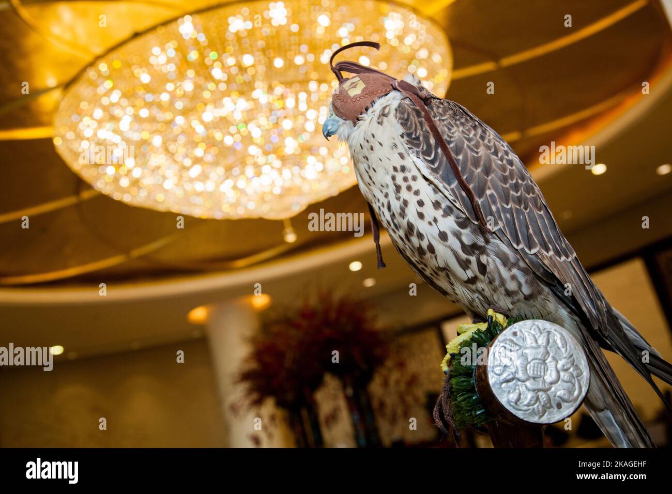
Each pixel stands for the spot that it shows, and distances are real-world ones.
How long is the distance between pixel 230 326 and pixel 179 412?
12.5 feet

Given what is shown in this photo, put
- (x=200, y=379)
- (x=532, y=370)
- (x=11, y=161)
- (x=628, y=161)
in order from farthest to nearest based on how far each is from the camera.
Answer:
(x=200, y=379) > (x=628, y=161) > (x=11, y=161) > (x=532, y=370)

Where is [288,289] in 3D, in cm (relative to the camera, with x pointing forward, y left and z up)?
(929, 74, -65)

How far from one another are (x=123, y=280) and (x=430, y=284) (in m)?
7.80

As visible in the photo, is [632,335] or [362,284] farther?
[362,284]

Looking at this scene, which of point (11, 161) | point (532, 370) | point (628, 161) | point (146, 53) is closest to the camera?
point (532, 370)

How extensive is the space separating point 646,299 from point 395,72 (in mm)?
6308

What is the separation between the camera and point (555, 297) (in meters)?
1.10

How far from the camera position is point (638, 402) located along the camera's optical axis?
26.6 ft

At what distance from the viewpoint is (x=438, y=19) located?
13.5 ft

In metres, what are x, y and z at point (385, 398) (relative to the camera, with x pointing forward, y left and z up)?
(7.43, -0.61, -1.87)

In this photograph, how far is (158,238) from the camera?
270 inches

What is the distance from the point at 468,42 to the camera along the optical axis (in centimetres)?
438

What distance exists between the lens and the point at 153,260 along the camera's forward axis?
25.0 feet

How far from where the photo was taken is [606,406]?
103 cm

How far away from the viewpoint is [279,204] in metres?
4.70

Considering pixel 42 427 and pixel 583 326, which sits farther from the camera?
pixel 42 427

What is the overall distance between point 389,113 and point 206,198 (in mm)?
3456

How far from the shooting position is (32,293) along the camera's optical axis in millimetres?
7633

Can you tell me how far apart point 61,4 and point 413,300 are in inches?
343

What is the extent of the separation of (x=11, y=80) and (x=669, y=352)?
778cm

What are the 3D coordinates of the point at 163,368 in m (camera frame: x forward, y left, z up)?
(12.09, 3.47, -2.44)

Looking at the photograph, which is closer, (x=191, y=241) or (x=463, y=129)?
(x=463, y=129)
